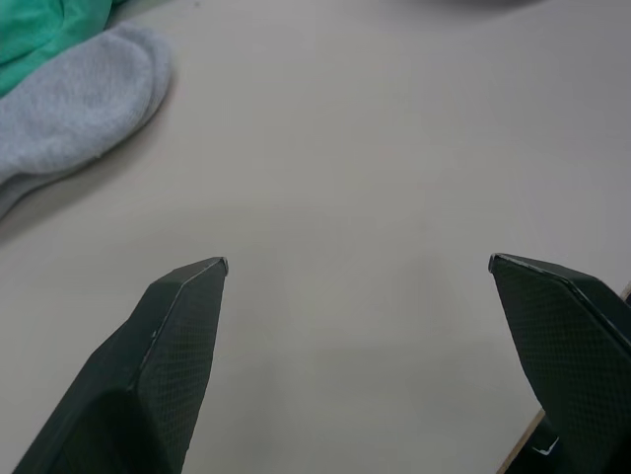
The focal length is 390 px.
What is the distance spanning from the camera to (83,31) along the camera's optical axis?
25.8 centimetres

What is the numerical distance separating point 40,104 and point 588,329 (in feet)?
0.880

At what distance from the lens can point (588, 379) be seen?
64 mm

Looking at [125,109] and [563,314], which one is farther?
[125,109]

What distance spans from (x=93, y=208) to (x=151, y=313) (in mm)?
168

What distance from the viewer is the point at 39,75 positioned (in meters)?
0.231

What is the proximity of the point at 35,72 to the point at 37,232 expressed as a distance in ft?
0.346

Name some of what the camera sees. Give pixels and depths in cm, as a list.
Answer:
- socks (74, 104): 22.3 cm

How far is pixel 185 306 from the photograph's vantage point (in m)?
0.073

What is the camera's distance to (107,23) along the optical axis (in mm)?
302

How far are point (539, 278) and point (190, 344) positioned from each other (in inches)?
2.76

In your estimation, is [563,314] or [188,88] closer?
[563,314]

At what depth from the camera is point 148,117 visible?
0.214 metres

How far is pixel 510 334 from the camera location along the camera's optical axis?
0.093m

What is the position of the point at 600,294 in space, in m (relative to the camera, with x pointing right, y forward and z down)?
(0.050, 0.067, 0.010)

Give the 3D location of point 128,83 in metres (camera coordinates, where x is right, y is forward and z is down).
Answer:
(-0.108, 0.226, -0.089)

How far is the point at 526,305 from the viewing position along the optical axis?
83 millimetres
